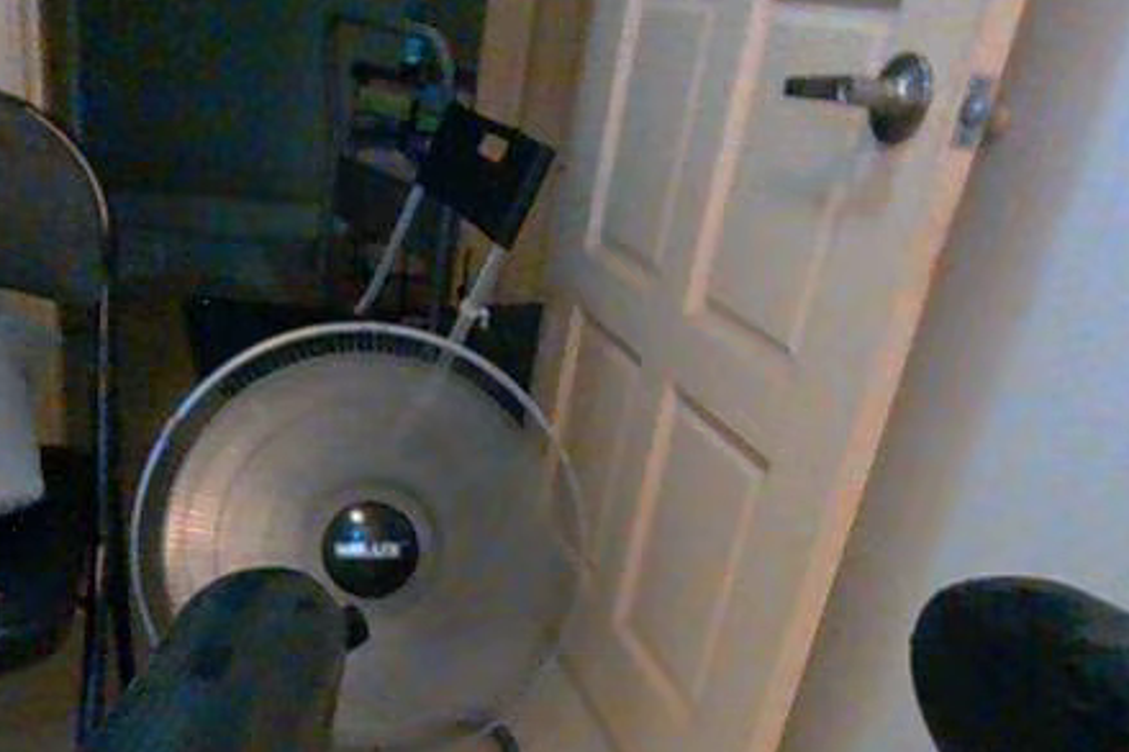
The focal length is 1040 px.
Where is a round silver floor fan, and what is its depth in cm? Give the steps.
Pixel: (355, 547)
Opposite edges: (148, 456), (571, 609)
Span in the image = sqrt((571 - 148)**2 + (609 - 456)**2) = 450 px
Physical span ~ 42.8 cm
Depth = focal length * physical span / span in the image = 1040 * 42.8 / 450 = 98.9 cm
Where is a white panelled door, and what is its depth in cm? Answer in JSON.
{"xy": [765, 301], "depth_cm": 96.6}
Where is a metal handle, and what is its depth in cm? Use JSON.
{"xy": [868, 88], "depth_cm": 79.1}
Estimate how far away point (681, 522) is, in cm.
111.7
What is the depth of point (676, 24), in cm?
110.5
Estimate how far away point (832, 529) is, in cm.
89.5
